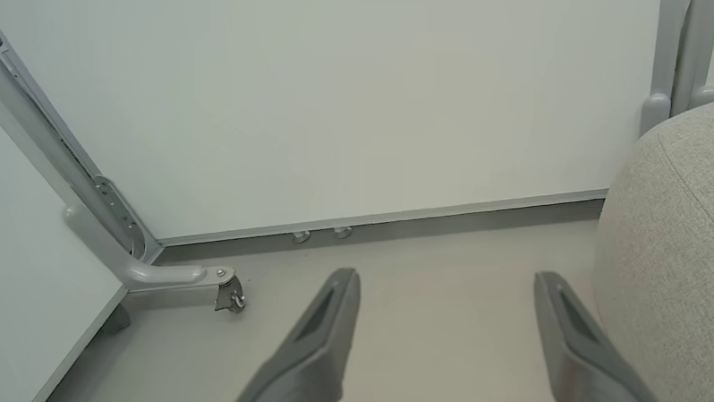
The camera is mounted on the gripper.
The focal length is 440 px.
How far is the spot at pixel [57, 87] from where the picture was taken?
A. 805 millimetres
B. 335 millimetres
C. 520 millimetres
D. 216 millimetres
A
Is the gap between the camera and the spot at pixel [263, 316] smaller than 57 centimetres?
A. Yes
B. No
B
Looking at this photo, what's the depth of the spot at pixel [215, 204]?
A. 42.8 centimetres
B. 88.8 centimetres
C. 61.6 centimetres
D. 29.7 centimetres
B
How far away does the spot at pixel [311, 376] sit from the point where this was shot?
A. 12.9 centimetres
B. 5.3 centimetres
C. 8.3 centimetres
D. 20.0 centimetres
C
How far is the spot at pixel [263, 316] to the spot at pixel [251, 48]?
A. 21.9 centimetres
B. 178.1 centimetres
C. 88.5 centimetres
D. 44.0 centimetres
D
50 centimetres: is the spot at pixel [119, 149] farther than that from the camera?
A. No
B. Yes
B
